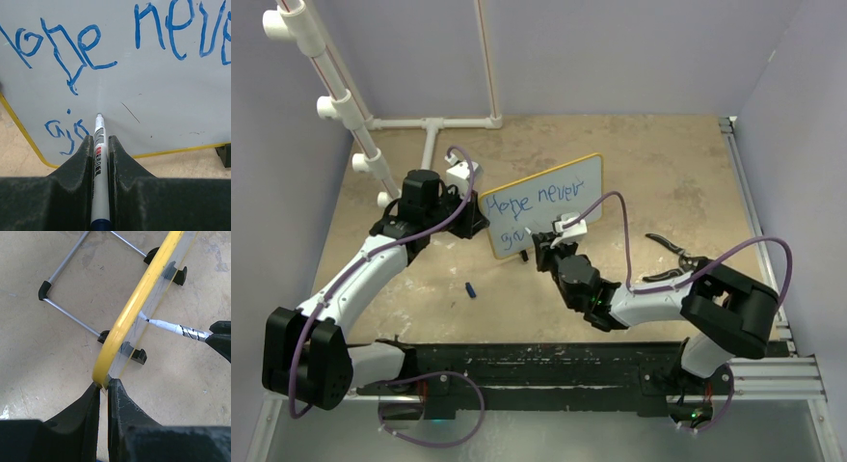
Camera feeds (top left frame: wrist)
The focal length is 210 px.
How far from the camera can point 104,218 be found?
80 mm

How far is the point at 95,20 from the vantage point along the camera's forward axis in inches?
5.98

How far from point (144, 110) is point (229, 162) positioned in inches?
4.65

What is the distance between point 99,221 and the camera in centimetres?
7.9

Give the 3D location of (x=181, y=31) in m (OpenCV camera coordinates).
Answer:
(0.048, -0.062, 0.158)

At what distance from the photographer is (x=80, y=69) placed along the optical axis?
0.582 feet

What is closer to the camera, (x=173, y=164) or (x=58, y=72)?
(x=58, y=72)

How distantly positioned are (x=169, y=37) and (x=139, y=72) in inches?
1.42

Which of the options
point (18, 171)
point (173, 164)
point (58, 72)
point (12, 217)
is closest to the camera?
point (12, 217)

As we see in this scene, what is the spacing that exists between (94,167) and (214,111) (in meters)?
0.150

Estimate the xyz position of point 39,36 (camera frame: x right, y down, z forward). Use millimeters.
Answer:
(-58, -60, 157)

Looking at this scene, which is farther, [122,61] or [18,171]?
[18,171]

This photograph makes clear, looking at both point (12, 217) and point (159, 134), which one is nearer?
point (12, 217)

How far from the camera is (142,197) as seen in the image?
0.117ft

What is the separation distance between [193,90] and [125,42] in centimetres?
7.7

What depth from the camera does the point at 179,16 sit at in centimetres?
15.1

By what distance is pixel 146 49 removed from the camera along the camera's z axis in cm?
16.8

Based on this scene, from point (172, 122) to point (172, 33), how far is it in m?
0.092

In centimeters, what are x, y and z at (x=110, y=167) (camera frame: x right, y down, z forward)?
(-0.3, 2.8, 11.0)

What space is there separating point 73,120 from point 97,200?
0.136 metres

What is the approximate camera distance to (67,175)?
0.268 feet

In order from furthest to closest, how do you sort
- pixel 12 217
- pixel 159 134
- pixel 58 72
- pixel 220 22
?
pixel 159 134
pixel 58 72
pixel 220 22
pixel 12 217

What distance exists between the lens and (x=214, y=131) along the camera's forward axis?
226 millimetres
